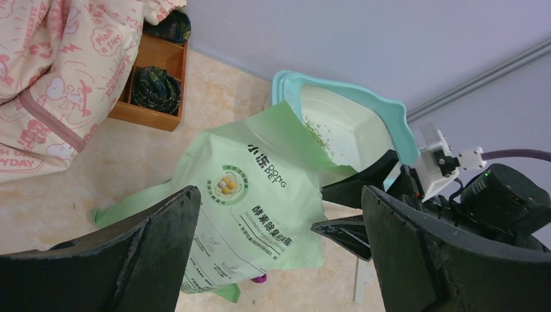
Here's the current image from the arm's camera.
Q: How far does the pale green printed plastic bag located at x=253, y=162 sit to either side of the jaws?
A: left 3.1 cm
B: right 3.1 cm
A: A
Q: What's the approach distance from the fingertips to the pale green printed plastic bag located at x=253, y=162?
A: 12.4 cm
B: 19.2 cm
C: 29.6 cm
D: 45.8 cm
A: A
